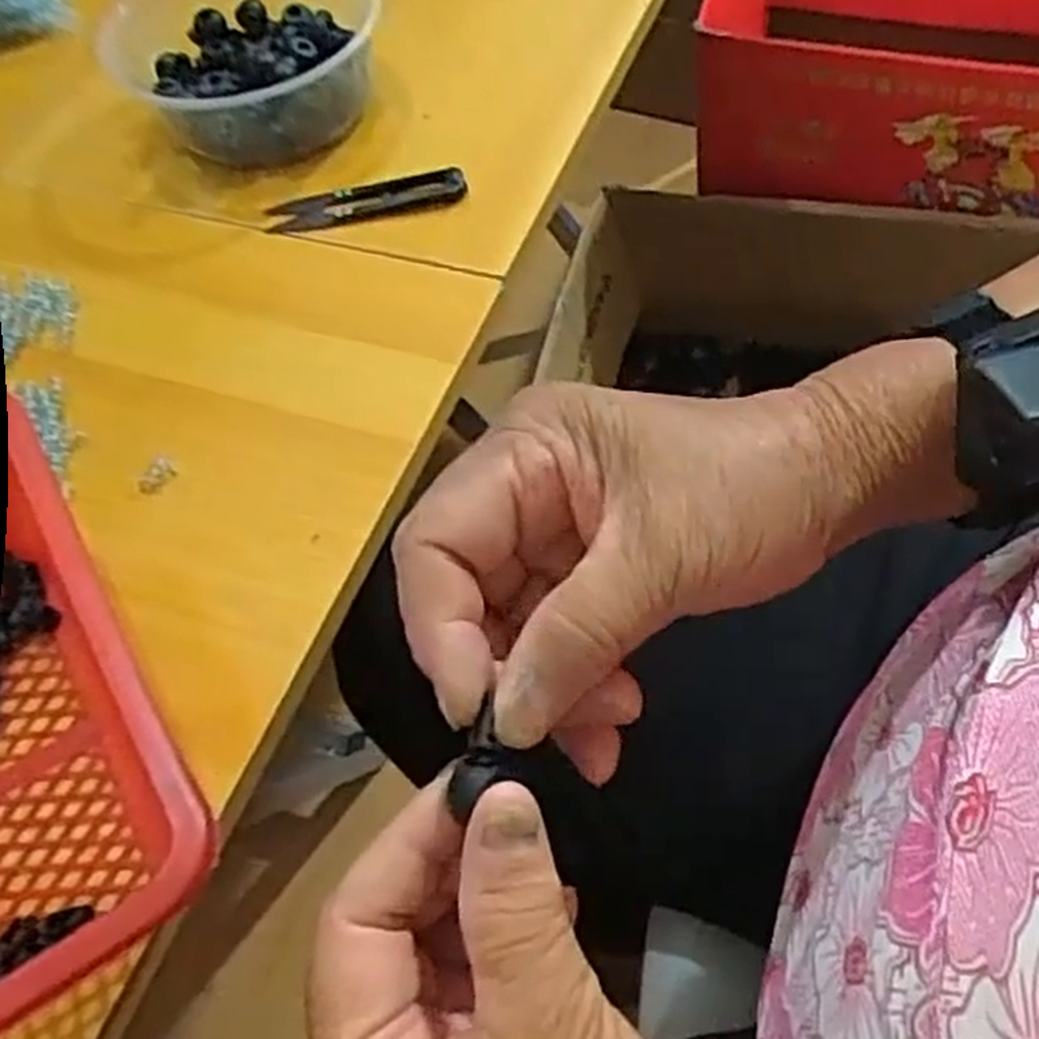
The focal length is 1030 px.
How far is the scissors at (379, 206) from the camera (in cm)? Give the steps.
Edges: (267, 225), (467, 183)
True size across the view ~ 10.5 cm
Apparent size = sqrt((467 - 267)**2 + (225 - 183)**2) = 204 px
Distance = focal length * true size / apparent size = 1030 * 10.5 / 204 = 53.0 cm
